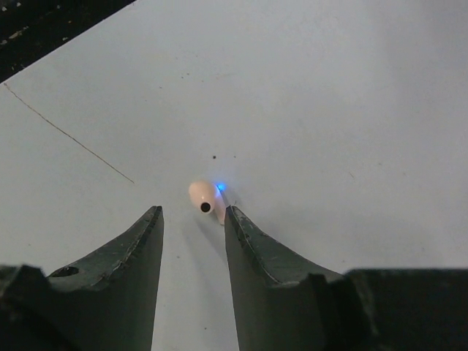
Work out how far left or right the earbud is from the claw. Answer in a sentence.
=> Compared with the fingertips, the earbud sits off to the side by 0.7cm to the right.
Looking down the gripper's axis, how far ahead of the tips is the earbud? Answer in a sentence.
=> Measured along the approach axis, the fingertips are short of the earbud by 2.0cm.
